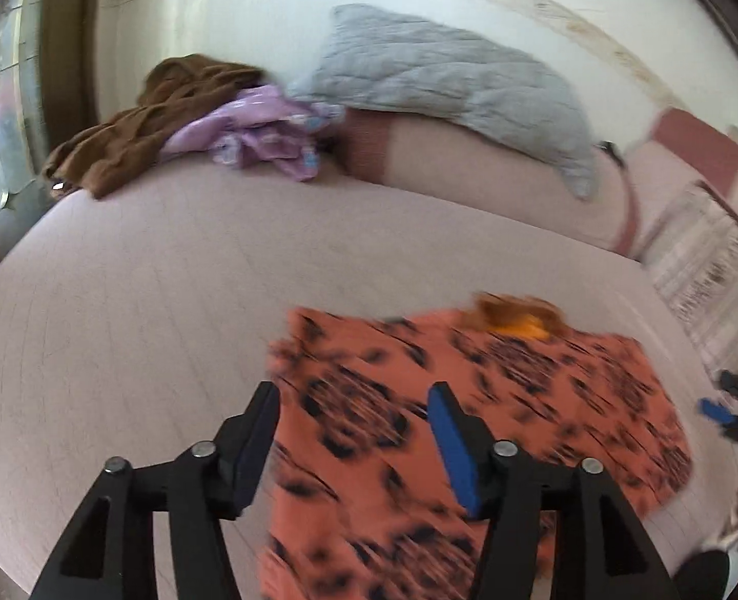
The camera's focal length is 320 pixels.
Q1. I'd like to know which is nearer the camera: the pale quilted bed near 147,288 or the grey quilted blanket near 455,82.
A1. pale quilted bed

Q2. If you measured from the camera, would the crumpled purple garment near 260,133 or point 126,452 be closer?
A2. point 126,452

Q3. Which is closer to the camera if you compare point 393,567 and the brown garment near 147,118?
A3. point 393,567

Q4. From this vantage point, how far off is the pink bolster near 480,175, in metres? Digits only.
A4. 0.557

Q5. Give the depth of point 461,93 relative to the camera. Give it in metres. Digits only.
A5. 0.431

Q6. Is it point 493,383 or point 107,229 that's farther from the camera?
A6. point 107,229

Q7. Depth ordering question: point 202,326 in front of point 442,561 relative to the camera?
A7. No

